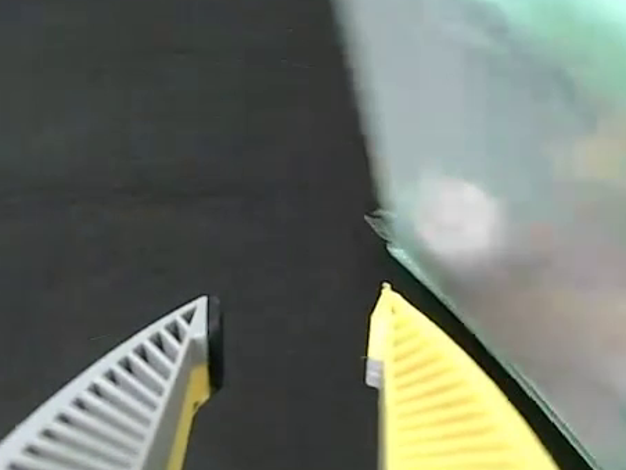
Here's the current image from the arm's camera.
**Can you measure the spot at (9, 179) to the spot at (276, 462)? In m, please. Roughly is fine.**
My estimate is 0.17 m.

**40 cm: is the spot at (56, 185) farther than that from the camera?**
no

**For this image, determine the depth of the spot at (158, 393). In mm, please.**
105 mm from the camera.

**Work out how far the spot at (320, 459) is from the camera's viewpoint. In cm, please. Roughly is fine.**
It's roughly 24 cm from the lens.

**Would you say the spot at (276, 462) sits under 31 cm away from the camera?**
yes

